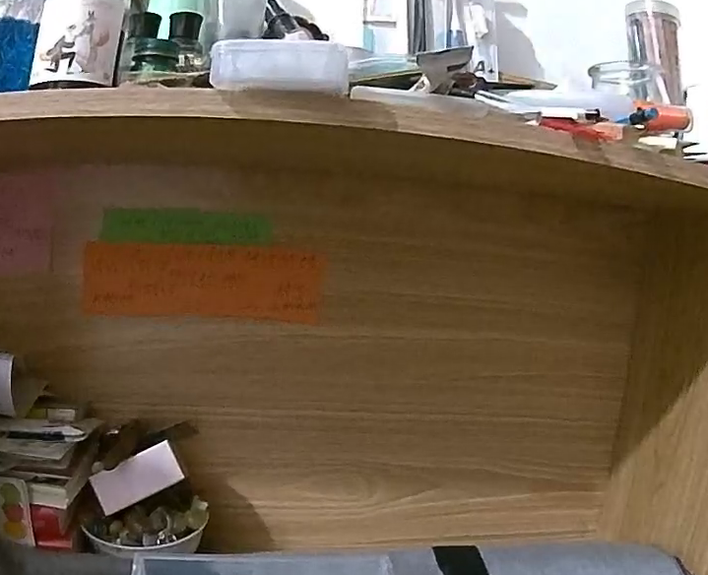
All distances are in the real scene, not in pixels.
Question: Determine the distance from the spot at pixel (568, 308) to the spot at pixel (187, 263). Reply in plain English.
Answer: Estimated: 14.1 inches.

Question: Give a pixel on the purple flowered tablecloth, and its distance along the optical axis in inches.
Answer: I can't see the purple flowered tablecloth here.

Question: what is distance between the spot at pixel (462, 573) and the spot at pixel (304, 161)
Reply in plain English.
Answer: Roughly 14.2 inches.

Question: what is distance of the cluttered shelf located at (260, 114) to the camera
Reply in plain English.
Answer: It's 11.4 inches away.

